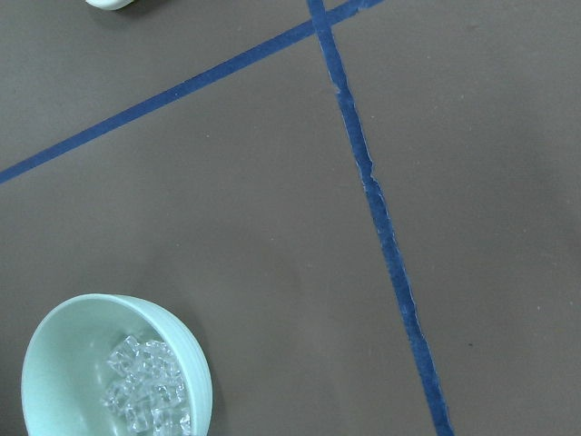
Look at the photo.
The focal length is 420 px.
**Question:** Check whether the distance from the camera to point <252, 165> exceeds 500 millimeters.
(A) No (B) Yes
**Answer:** (A) No

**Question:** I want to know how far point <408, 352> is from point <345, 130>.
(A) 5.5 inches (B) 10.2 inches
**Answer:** (A) 5.5 inches

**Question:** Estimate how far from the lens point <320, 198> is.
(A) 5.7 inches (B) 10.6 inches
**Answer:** (B) 10.6 inches

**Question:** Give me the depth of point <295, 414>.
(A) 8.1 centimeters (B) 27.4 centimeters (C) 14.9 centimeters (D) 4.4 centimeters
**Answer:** (B) 27.4 centimeters

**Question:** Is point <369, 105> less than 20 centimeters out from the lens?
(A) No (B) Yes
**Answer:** (A) No

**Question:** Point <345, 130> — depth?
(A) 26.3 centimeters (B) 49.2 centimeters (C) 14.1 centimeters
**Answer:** (A) 26.3 centimeters

